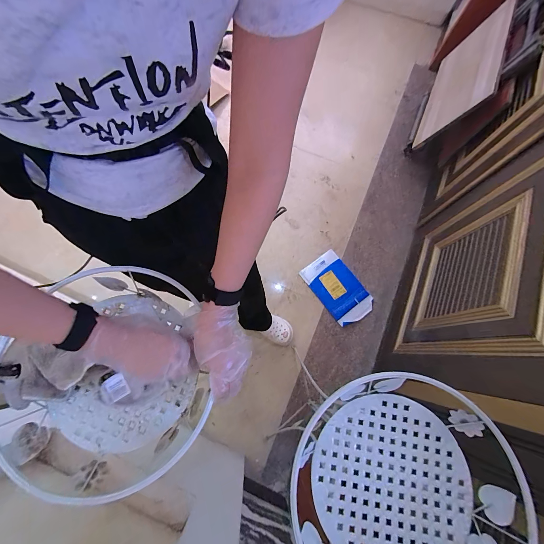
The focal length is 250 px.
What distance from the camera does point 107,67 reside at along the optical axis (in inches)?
6.49

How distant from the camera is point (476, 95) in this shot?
3.652 ft

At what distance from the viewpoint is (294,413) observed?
3.457 ft

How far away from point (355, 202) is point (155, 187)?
1.26m

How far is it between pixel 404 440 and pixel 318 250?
96.5 cm

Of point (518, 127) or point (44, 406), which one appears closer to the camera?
point (44, 406)

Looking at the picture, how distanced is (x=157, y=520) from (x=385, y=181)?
1703 mm

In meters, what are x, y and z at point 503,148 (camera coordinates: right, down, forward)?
(0.899, -0.478, 1.032)

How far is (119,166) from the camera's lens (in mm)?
308

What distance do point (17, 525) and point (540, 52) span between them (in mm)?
2102

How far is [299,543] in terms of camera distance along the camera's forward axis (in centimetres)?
32.6

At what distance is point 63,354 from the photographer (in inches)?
15.13

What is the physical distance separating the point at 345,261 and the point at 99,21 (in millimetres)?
1293

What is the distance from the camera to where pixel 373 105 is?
68.83 inches

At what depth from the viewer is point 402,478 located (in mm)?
406

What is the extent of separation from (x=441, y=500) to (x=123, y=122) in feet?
2.18

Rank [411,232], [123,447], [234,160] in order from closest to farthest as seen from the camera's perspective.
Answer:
1. [234,160]
2. [123,447]
3. [411,232]

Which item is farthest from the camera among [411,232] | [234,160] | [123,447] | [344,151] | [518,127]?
[344,151]

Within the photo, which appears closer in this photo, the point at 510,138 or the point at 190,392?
the point at 190,392

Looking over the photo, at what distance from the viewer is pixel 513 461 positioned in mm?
362

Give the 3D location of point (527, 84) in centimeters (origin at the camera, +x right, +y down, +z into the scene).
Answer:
(95.6, -70.1, 100.2)

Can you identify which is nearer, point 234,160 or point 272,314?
point 234,160

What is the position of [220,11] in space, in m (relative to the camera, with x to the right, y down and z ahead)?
(-0.034, -0.168, 0.166)
